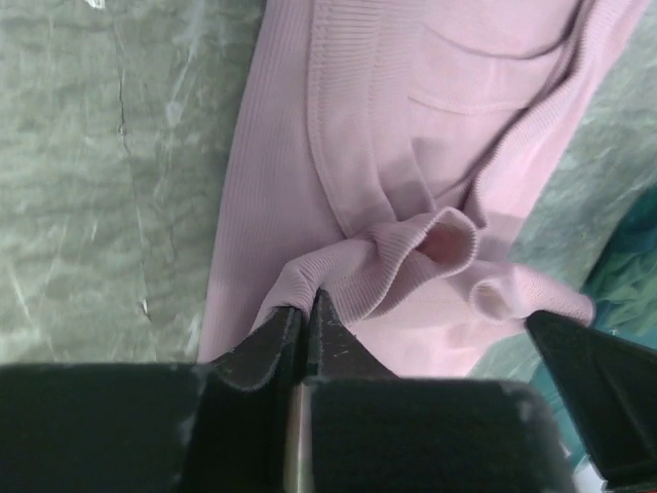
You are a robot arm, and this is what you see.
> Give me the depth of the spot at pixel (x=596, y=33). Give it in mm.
185 mm
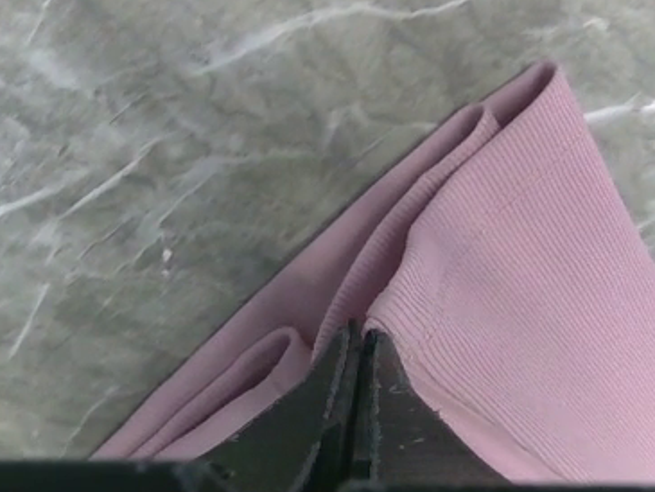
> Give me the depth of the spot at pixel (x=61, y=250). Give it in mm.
169 mm
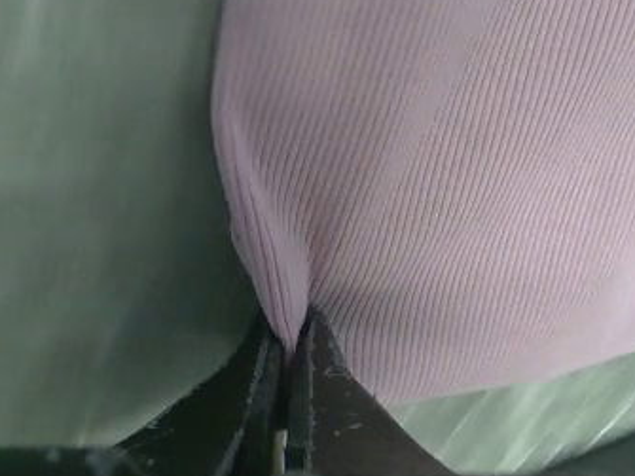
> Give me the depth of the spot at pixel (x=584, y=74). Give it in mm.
148 mm
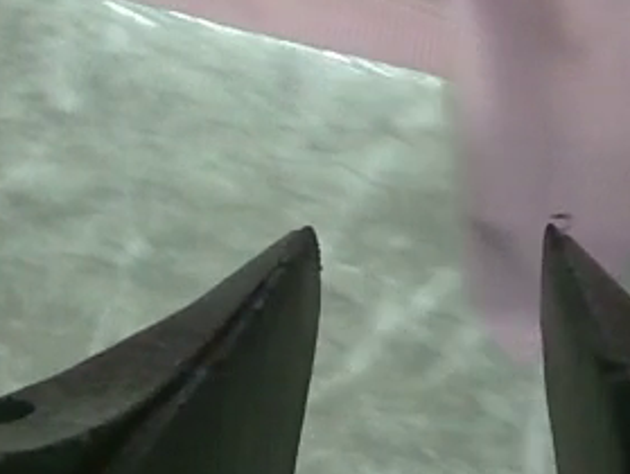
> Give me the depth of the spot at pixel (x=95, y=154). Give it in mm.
235 mm
